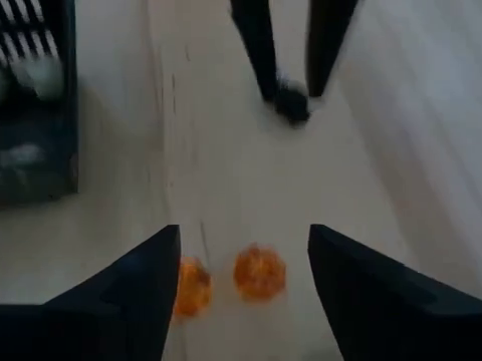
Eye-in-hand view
Could a parallel gripper set to 1 cm close around the orange ball at 259,270? (yes/no) no
